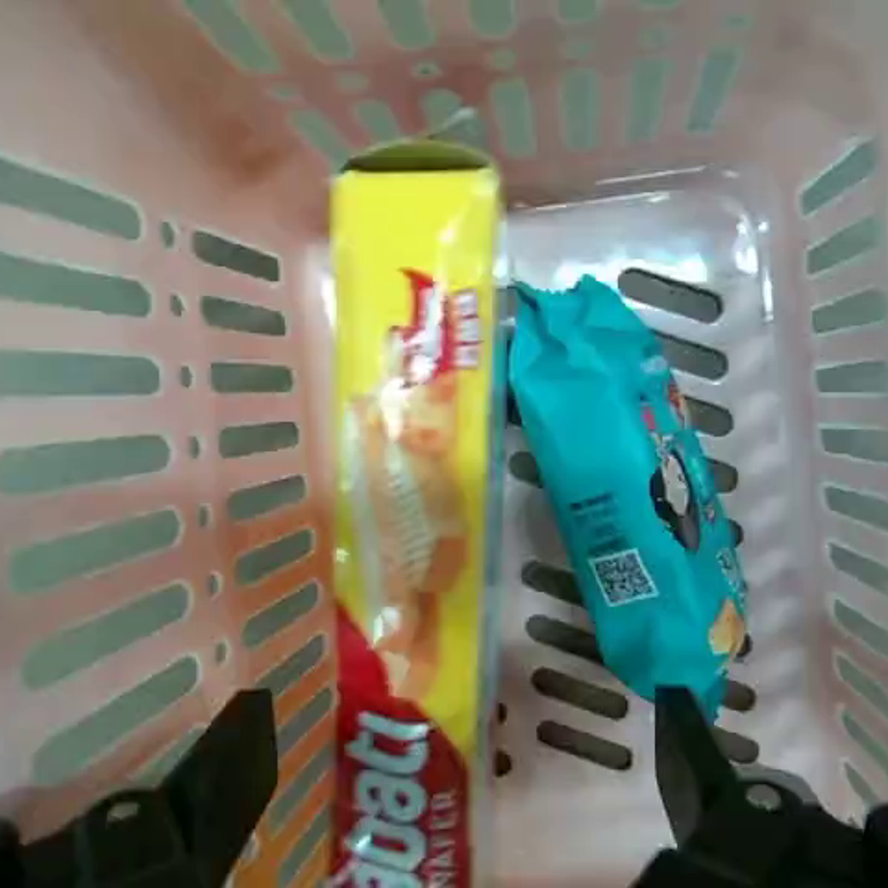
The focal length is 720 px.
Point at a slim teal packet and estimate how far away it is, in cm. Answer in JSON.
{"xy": [628, 481], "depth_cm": 18.4}
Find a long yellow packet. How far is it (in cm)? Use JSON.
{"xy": [406, 537], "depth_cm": 14.1}
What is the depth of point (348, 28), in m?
0.139
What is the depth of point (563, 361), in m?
0.186
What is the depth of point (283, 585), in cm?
20.5
